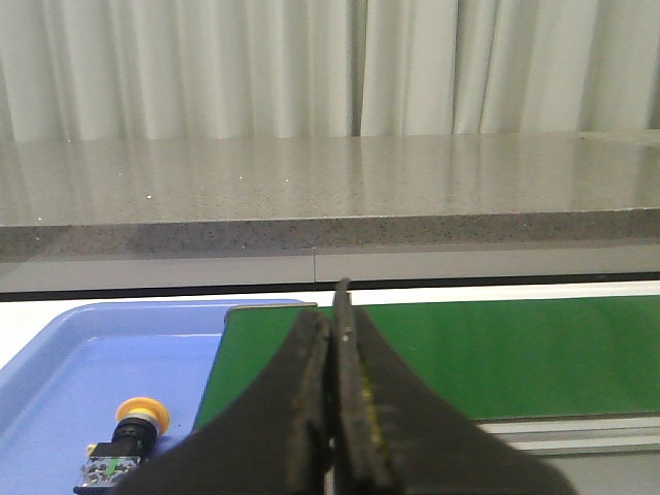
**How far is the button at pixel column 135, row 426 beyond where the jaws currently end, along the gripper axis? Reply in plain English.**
Along the gripper's pointing direction, the button at pixel column 135, row 426 lies ahead of the fingertips by 187 mm.

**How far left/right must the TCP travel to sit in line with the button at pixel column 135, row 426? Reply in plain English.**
The off-center distance of the button at pixel column 135, row 426 from the gripper centerline is 131 mm left.

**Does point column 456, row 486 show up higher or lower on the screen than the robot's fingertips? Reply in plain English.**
In the photo, point column 456, row 486 appears lower than the robot's fingertips.

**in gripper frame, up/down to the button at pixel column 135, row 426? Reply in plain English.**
Relative to where the jaws point in the wrist view, the button at pixel column 135, row 426 is 180 mm down.

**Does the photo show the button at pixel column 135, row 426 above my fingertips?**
No.

